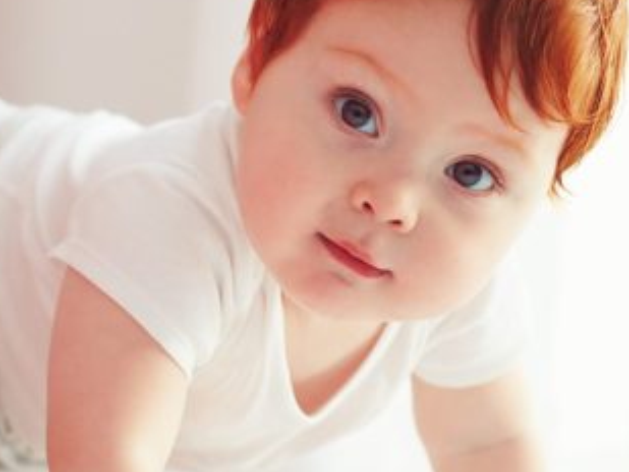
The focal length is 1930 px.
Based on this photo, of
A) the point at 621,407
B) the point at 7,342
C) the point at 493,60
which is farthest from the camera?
the point at 621,407

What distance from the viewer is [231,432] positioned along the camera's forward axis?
109cm

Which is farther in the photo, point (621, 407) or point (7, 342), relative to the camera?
point (621, 407)

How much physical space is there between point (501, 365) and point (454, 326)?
0.05m

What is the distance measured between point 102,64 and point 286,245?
2.70 feet

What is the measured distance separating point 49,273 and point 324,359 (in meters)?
0.16

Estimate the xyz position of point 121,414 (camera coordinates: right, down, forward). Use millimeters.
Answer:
(-91, 84, 918)

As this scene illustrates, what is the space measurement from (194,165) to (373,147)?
0.14m

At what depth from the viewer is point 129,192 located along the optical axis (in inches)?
38.9

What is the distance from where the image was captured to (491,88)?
89 centimetres

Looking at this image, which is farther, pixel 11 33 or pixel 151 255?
pixel 11 33

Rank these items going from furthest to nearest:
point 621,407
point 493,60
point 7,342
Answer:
point 621,407 > point 7,342 > point 493,60

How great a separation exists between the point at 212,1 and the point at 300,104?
26.7 inches

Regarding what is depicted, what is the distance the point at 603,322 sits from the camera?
1637mm

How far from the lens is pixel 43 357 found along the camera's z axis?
1075 millimetres

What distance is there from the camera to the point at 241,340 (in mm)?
1028

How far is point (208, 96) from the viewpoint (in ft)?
5.15

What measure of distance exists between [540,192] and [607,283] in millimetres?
700

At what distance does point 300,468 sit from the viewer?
1563mm

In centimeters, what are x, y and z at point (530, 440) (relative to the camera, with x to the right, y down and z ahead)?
(13, 12, 114)

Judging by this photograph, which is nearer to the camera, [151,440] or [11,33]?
[151,440]

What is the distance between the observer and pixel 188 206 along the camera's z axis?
98cm

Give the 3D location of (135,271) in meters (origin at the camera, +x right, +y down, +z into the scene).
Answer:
(-0.09, 0.02, 0.95)
